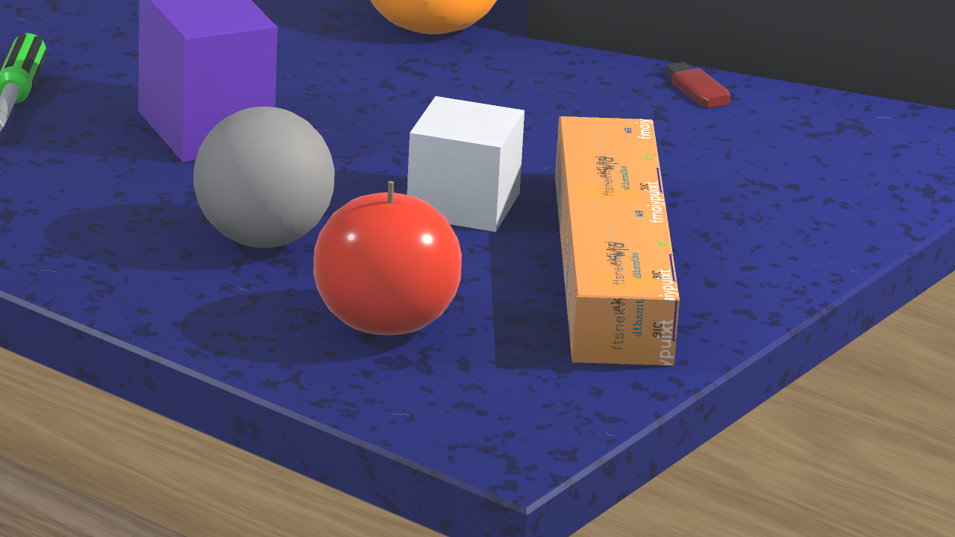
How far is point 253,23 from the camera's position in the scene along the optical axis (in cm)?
187.9

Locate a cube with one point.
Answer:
(467,161)

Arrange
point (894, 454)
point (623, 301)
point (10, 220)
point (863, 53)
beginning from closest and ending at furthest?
1. point (623, 301)
2. point (10, 220)
3. point (863, 53)
4. point (894, 454)

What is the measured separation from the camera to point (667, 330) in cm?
171.7

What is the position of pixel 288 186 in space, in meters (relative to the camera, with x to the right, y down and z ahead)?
(-0.088, -0.038, 1.773)

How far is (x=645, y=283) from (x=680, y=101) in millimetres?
280

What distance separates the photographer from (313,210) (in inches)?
70.36

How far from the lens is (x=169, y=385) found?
1.711 m

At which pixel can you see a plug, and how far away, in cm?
[697,85], 198.5 cm

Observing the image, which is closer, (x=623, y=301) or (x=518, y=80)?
(x=623, y=301)

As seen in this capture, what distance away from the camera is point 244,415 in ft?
5.542

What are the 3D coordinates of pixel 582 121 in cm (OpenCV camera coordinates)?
(5.1, -7.2, 187.3)

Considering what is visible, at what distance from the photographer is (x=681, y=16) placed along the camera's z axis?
6.610 feet

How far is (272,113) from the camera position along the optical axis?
70.41 inches

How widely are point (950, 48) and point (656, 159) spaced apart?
220 millimetres

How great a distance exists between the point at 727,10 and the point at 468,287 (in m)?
0.296

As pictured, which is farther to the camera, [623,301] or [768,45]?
[768,45]

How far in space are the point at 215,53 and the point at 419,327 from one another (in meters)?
0.220

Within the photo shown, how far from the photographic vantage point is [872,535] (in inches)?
112.77
